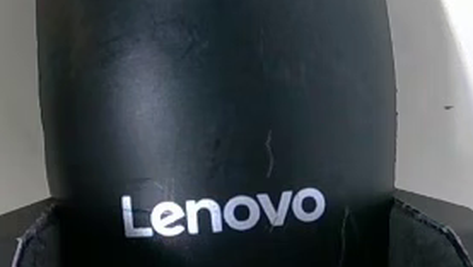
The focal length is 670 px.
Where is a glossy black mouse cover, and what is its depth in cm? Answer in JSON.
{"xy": [219, 91], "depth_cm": 8.7}
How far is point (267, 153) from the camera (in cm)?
8.5
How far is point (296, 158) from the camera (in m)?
0.09
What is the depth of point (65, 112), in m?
0.10
